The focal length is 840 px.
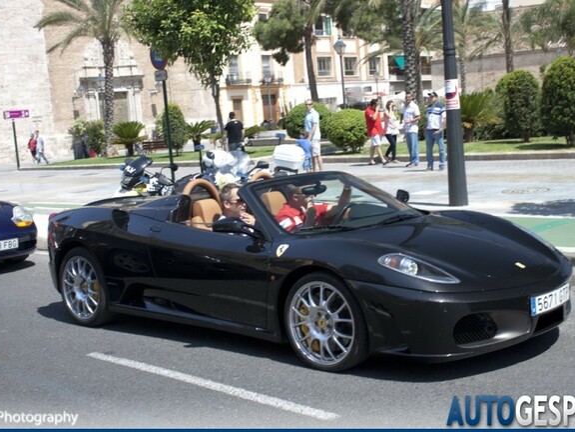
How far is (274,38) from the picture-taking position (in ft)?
187

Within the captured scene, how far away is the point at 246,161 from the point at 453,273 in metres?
7.42

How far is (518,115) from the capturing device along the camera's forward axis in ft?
74.1

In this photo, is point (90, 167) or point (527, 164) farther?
point (90, 167)

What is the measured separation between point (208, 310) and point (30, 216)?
242 inches

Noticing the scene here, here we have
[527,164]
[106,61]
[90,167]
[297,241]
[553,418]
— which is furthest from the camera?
[106,61]

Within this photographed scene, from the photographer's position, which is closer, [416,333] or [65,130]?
[416,333]

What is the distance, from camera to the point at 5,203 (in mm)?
12099

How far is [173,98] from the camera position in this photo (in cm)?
6788

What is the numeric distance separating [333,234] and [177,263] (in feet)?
4.64

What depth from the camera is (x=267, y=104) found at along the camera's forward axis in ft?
245

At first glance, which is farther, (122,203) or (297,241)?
(122,203)

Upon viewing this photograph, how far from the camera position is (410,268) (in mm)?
5452

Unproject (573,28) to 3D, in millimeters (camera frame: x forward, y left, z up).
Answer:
(50598, -17175, 11240)

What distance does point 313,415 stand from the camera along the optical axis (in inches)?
199

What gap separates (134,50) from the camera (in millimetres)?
65211

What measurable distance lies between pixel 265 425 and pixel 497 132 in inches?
853

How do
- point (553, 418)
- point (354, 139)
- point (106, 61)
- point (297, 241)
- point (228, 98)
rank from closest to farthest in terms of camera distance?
1. point (553, 418)
2. point (297, 241)
3. point (354, 139)
4. point (106, 61)
5. point (228, 98)

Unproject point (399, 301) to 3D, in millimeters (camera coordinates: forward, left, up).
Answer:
(5335, -710, -540)

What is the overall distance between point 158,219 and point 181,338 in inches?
40.5

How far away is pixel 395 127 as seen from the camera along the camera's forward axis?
2131cm

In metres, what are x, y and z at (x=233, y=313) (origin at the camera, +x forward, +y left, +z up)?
(6.41, 0.41, -0.74)

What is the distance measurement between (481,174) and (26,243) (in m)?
10.1
